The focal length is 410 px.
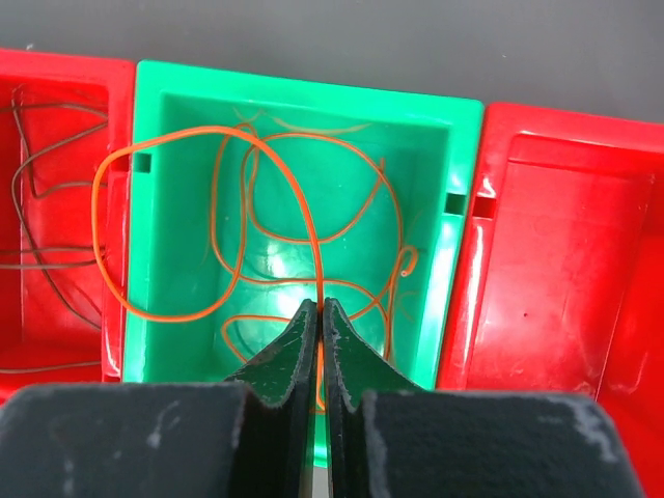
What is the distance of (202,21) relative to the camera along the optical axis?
21.2 centimetres

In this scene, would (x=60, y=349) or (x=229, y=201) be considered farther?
(x=60, y=349)

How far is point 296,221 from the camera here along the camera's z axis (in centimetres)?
22.3

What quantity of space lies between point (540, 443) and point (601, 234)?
0.222m

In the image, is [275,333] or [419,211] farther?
[275,333]

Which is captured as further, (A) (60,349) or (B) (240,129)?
(A) (60,349)

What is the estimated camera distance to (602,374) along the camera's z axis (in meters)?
0.224

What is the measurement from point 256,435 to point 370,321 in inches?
7.74

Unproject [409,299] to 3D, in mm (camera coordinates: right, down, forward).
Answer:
(33, 20, 172)

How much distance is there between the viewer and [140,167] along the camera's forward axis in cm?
14.7

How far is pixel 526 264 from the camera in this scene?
21.7 cm

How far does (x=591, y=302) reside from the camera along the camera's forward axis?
219 millimetres

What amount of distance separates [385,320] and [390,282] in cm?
2.1

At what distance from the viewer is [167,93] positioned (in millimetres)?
142

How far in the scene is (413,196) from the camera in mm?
205

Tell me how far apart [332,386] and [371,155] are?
0.520 feet

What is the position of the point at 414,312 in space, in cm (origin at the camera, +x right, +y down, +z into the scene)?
(3.2, 2.3, 15.8)

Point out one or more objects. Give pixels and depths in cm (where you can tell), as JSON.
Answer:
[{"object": "orange cable", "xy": [209, 129]}, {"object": "dark cable", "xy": [53, 146]}, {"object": "green bin", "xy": [312, 85], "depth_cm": 13.8}, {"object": "red bin", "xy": [62, 67], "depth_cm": 14.4}]
